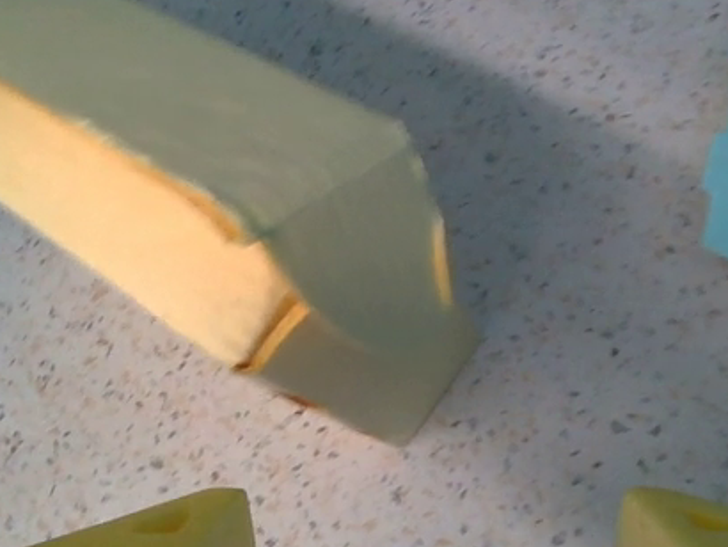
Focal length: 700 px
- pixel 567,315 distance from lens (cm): 20
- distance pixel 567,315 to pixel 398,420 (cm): 6
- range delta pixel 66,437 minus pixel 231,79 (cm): 11
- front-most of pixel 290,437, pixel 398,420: pixel 398,420
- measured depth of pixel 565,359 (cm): 20
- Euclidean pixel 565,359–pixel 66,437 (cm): 16
